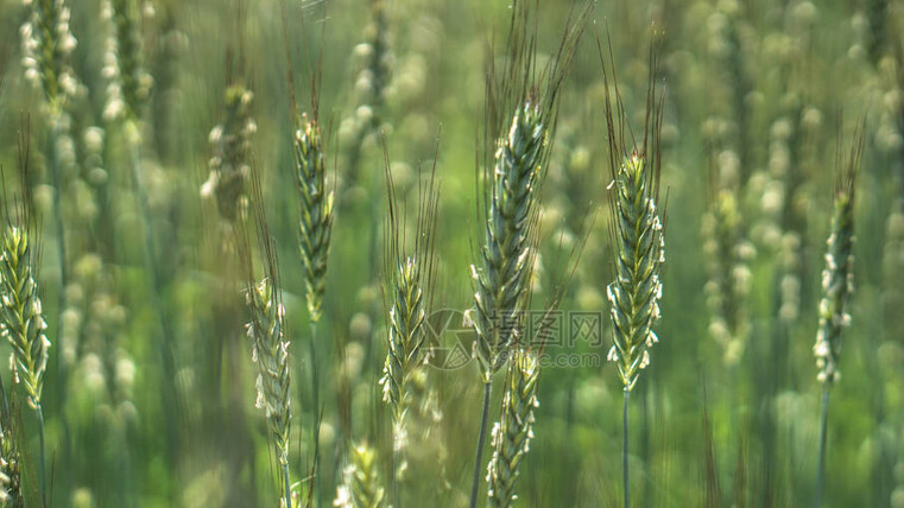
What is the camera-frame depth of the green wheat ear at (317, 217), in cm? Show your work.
Opposite edges: (308, 115), (317, 322)
Physical size parallel to the image plane ≈ 7.4 cm
Size in pixels = √((317 - 308)² + (322 - 115)²) = 207 px
Focal length ≈ 2790 px
Depth = focal length · physical size / size in pixels = 2790 · 7.4 / 207 = 99.7 cm
